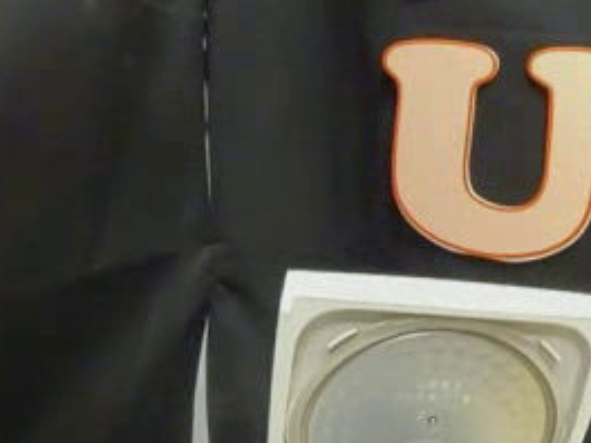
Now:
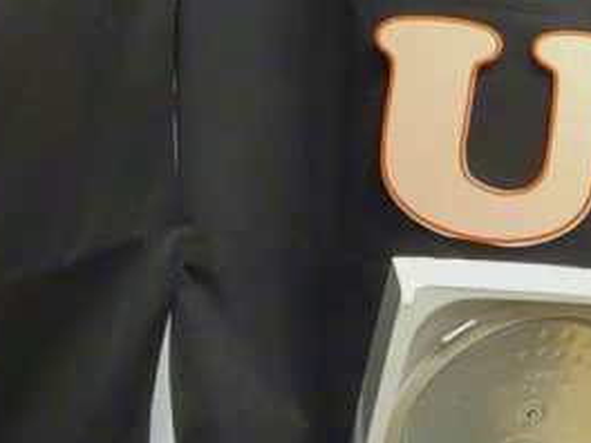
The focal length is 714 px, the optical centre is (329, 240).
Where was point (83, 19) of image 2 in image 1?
[100, 58]
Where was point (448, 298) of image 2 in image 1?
[323, 309]
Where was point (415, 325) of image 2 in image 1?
[296, 333]
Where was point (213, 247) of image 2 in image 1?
[246, 262]
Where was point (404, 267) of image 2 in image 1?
[293, 280]
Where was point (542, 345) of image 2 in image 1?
[432, 355]
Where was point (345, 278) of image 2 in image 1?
hidden
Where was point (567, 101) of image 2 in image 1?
[562, 117]
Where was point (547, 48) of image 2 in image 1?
[541, 65]
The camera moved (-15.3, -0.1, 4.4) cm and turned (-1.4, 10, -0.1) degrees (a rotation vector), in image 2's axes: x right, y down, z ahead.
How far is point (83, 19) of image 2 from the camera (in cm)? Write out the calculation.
Same point in image 1: (100, 58)
Lens distortion: too large to triangulate
Estimated depth ≈ 71.1 cm
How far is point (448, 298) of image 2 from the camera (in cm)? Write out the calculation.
Same point in image 1: (323, 309)
Lens distortion: too large to triangulate
Estimated depth ≈ 41.1 cm
